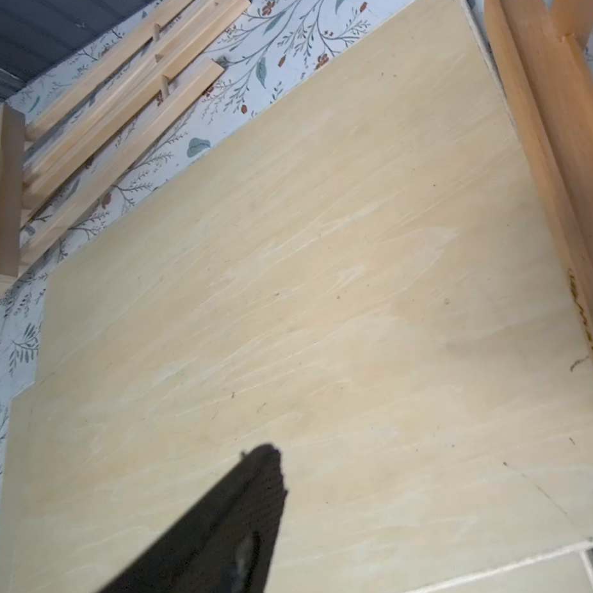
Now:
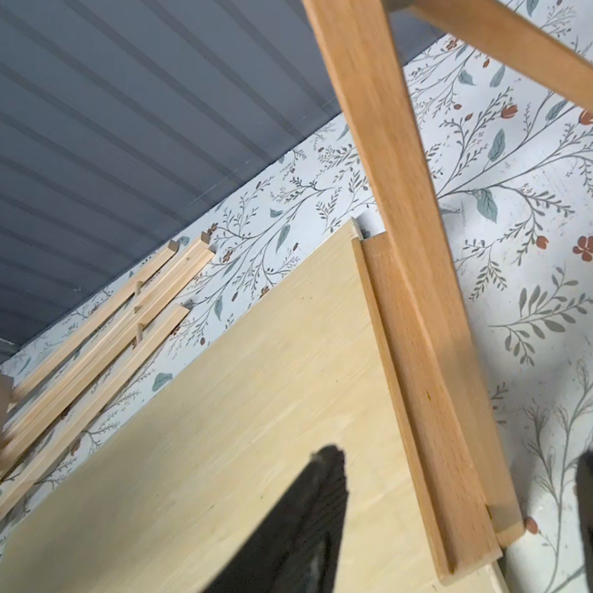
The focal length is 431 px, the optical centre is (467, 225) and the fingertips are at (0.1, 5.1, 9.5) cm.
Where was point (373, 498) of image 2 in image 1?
[487, 329]
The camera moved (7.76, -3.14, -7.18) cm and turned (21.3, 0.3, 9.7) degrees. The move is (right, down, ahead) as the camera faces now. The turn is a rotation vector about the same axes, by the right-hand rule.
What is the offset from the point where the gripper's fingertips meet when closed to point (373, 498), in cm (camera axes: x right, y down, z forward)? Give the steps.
Match in image 1: (487, 329)
Lens distortion: small
Corrected for the turn = (487, 329) rotated by (-21.3, -0.3, -9.7) degrees = (524, 518)
Parallax in x = 524 - 373 = 151 px
Pixels from centre = 524 - 467 = 57 px
Depth = (focal length * move right - pixels from centre * move ahead) / parallax = (431 * 7.76 - 57 * (-7.18)) / 151 = (3344.56 - (-409.26)) / 151 = 3753.82 / 151 = 24.9 cm
Right of the camera: about -5.4 cm
Down from the camera: about 14.8 cm
From the fingertips = (right, down, depth) - fingertips = (-5.4, 14.8, 24.9) - (0.1, 5.1, 9.5) = (-5.5, 9.7, 15.4) cm
Would closing now pinch that exact spot? no
